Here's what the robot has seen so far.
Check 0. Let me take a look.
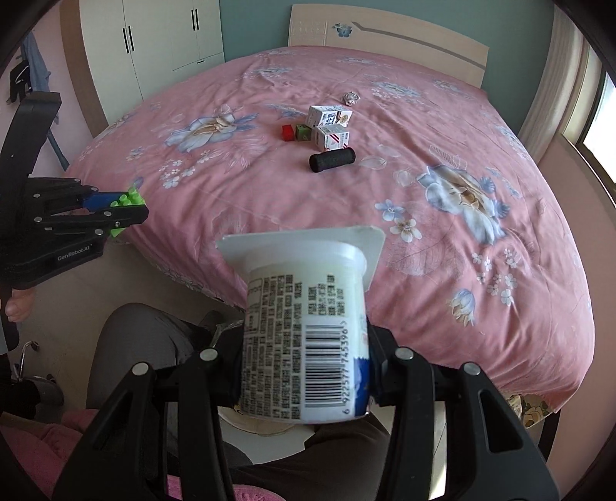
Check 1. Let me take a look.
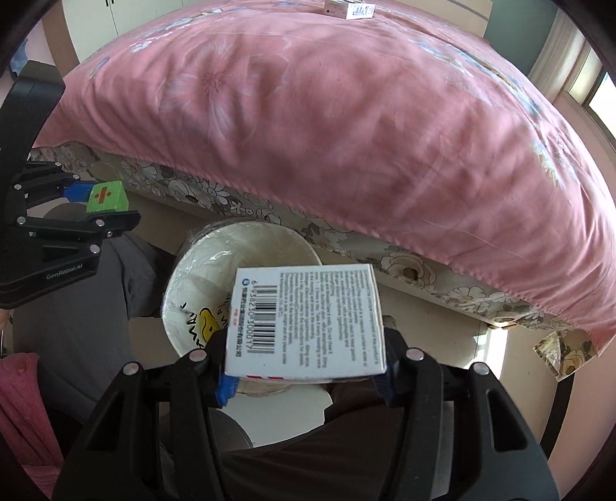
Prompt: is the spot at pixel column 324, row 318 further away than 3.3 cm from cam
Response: Yes

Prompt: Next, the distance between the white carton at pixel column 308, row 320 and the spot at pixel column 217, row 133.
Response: 20.2 cm

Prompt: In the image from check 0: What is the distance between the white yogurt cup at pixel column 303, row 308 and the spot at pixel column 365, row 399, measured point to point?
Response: 3.6 cm

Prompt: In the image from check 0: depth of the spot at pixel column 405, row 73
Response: 104.9 cm

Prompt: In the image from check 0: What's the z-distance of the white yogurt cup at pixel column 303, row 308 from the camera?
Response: 7.0 cm

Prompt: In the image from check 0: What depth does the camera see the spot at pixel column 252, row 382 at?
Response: 6.5 cm

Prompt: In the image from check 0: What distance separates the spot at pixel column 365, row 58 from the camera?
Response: 124.8 cm

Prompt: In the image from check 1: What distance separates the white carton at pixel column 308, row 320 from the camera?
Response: 7.9 cm

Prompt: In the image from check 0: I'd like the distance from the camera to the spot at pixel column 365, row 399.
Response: 6.3 cm

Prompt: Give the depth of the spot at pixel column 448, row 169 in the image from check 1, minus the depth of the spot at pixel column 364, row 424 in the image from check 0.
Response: -20.8 cm

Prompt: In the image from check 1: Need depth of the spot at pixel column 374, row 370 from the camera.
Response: 6.8 cm

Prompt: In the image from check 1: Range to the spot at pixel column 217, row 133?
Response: 19.7 cm

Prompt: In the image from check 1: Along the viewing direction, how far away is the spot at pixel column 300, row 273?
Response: 8.8 cm

